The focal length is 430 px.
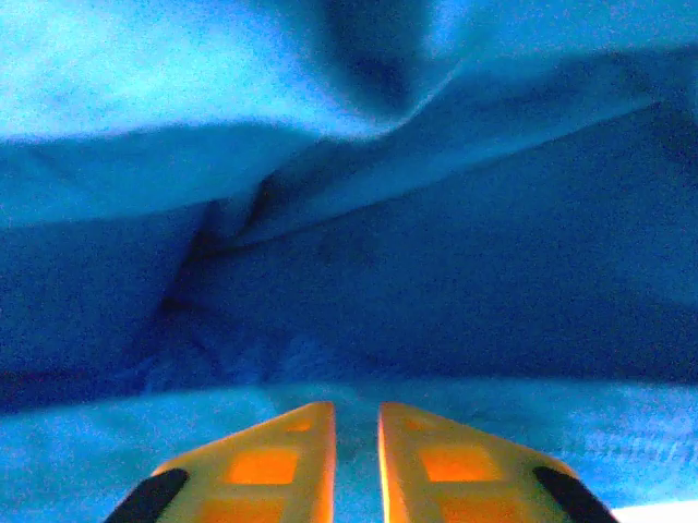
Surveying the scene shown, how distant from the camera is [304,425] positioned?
8.0cm

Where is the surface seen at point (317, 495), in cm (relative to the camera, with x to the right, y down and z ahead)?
(-0.5, 3.3, 6.0)

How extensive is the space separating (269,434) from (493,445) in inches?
1.50

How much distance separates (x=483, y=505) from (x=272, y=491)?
0.029m

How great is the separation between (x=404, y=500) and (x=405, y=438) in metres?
0.014

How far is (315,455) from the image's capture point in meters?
0.067

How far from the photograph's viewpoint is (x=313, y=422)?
8.0 centimetres

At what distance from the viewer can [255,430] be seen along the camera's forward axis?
7.6 centimetres

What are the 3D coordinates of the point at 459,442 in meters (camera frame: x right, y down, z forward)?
(0.018, 0.030, 0.071)

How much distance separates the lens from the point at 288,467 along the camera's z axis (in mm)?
71

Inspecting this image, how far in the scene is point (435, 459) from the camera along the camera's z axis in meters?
0.071

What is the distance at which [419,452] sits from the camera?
68mm

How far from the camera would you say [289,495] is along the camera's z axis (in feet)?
0.188

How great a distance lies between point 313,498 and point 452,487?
0.019 m

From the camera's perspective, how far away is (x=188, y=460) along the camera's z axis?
6.6 cm

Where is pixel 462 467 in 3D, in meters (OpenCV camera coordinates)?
(0.019, 0.034, 0.072)

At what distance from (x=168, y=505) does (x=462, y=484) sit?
39mm

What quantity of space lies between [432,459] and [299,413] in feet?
0.089
